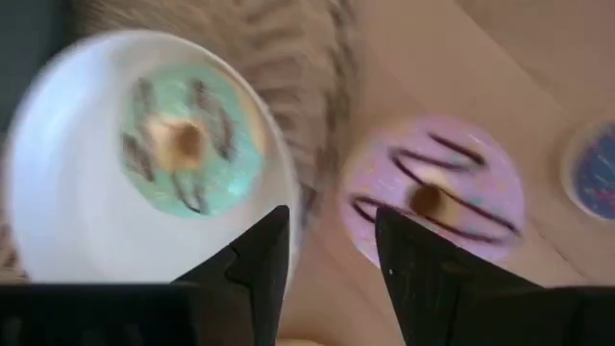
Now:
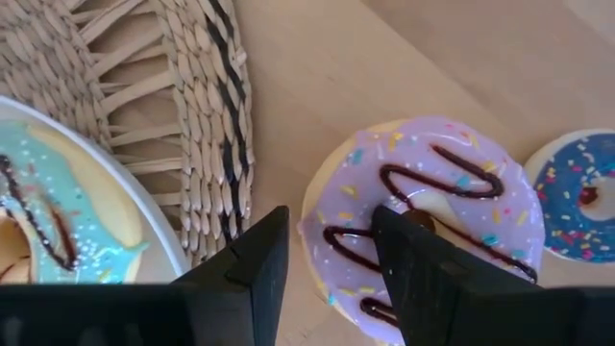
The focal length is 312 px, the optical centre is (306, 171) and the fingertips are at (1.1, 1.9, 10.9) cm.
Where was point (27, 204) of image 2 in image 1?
[210, 113]
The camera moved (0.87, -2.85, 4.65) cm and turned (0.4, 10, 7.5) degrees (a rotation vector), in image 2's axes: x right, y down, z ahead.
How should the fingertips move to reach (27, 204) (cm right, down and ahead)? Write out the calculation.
Same point in image 1: (210, 113)
Lens distortion: small
Without the rotation = (210, 113) rotated by (-0.4, -10, -7.5) degrees = (139, 129)
Disparity in x = 139 - 27 = 112 px
Pixels from centre = 139 - 306 = -167 px
Depth = (focal length * move right - pixels from centre * move ahead) / disparity = (312 * 0.87 - (-167) * 4.65) / 112 = (271.44 - (-776.55)) / 112 = 1047.99 / 112 = 9.4 cm
Right of the camera = (x - centre x) * depth / focal length = (27 - 306) * 9.4 / 312 = -8.4 cm
Down from the camera = (y - centre y) * depth / focal length = (204 - 171) * 9.4 / 312 = 1.0 cm
From the fingertips = (right, down, depth) - fingertips = (-8.4, 1.0, 9.4) - (1.1, 1.9, 10.9) = (-9.5, -0.9, -1.5) cm
Is that point where the fingertips would close? no
